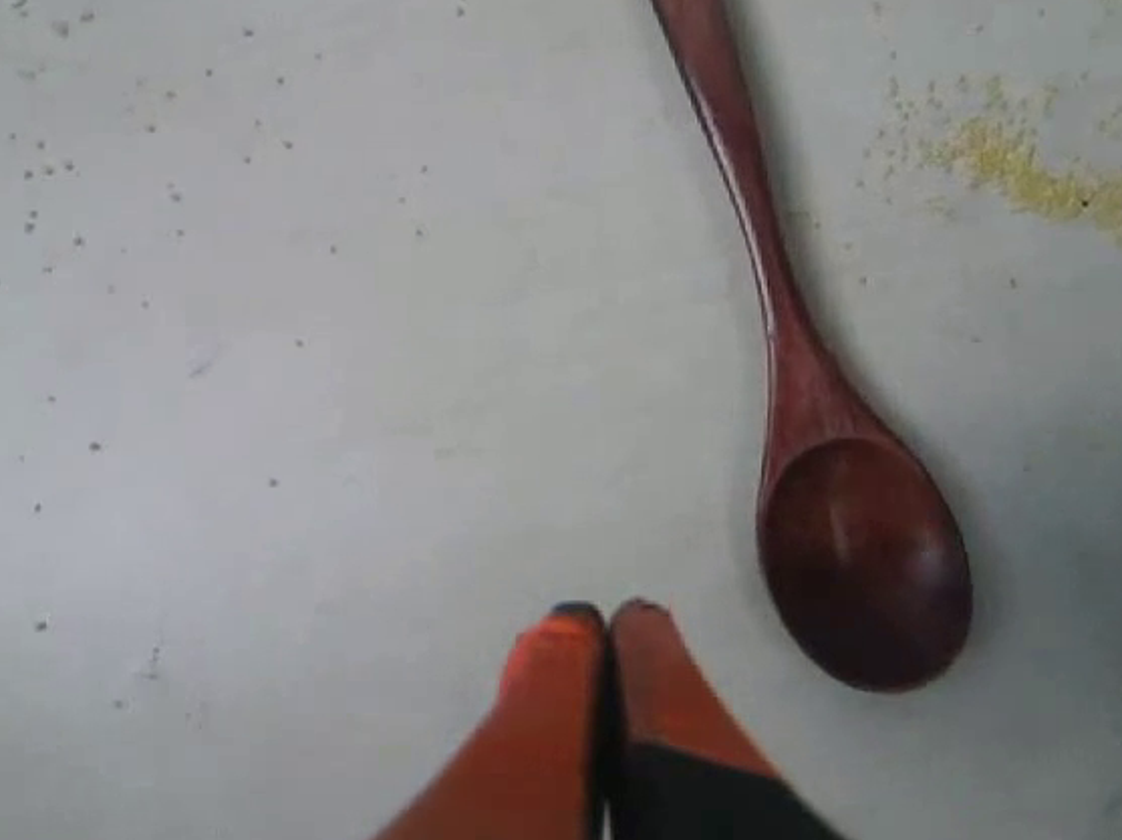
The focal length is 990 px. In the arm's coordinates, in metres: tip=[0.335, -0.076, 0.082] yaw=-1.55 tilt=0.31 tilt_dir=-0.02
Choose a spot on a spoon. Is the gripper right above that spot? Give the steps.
Spoon: pixel (861, 550)
Going straight down, the gripper lands at: (602, 537)
Gap right in the image ≈ 0.051 m
Gap up in the image ≈ 0.000 m
Image right, in the arm's axes = (cos(yaw), sin(yaw)) = (cos(-1.55), sin(-1.55)) = (0.021, -1.000)
Image up, in the arm's axes = (-sin(yaw), cos(yaw)) = (1.000, 0.021)
Move = gap right × image right + gap up × image up = 0.051 × (0.021, -1.000) + 0.000 × (1.000, 0.021) = (0.001, -0.051) m
Goal = tip + move = (0.335, -0.076) + (0.001, -0.051) = (0.336, -0.127) m
Length of the move = √(0.001² + (-0.051)²) = 0.051 m
Lined up (within 0.02 m)? 0.051 ≥ 0.02, so no
